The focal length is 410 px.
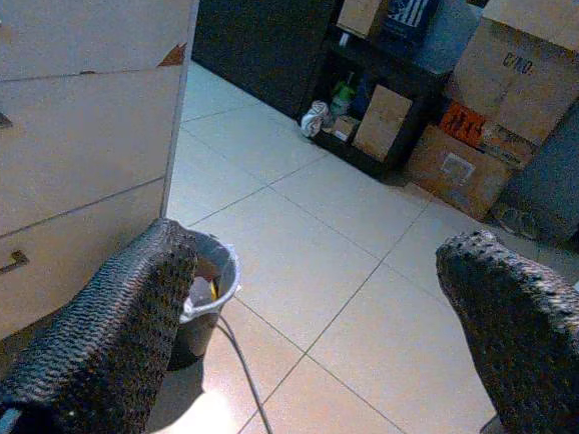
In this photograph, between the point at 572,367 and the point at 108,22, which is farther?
the point at 108,22

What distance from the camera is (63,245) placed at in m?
0.76

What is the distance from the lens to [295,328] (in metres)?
1.07

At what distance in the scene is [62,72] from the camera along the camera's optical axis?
0.57 meters

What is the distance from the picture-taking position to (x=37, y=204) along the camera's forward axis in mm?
659

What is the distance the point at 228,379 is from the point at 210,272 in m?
0.25

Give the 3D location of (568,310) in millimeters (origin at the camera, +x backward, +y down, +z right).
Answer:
(-66, 15, 46)

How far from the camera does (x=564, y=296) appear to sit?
6.8cm

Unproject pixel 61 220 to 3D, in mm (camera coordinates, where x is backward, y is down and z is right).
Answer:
(-719, 6, -410)

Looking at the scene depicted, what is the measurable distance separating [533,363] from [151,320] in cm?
6.8

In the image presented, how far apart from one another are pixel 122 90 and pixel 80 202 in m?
0.22

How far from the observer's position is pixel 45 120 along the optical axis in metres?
0.59

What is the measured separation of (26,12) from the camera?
0.49 meters

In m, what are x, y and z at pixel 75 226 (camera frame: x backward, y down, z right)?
(-0.756, 0.018, -0.404)

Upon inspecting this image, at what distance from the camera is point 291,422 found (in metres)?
0.89

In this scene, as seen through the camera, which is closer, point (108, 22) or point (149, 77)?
point (108, 22)

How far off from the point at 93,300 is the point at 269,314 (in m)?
1.05

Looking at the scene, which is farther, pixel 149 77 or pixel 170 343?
pixel 149 77

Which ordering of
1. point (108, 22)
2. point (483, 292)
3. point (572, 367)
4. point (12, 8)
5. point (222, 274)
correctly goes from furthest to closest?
1. point (222, 274)
2. point (108, 22)
3. point (12, 8)
4. point (483, 292)
5. point (572, 367)

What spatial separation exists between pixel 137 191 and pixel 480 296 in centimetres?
83.9

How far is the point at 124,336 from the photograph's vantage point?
6.4 centimetres

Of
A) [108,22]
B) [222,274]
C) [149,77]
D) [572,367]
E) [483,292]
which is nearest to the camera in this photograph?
[572,367]

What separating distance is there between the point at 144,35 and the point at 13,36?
19.4cm
